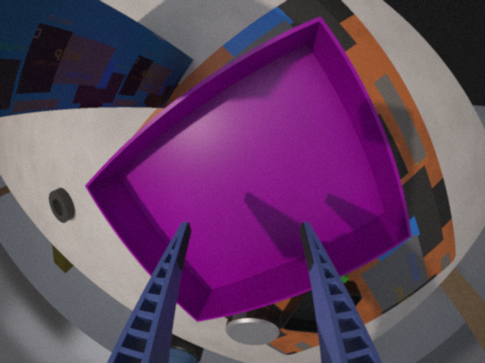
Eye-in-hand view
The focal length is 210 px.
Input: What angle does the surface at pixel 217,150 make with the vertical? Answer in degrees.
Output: 90°
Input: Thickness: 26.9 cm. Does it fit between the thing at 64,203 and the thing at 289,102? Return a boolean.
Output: False
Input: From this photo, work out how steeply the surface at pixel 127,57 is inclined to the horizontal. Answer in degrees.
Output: 90°
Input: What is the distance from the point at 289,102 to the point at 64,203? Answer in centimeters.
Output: 36.1 cm
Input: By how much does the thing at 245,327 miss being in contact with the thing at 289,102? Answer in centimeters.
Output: 4.6 cm
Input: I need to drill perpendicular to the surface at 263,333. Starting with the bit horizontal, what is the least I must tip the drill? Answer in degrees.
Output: 90°
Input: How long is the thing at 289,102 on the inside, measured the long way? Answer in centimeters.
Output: 26.6 cm
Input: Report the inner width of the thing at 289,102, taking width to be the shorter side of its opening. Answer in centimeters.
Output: 21.0 cm
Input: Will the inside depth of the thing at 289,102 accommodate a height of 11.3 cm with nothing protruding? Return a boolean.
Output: False
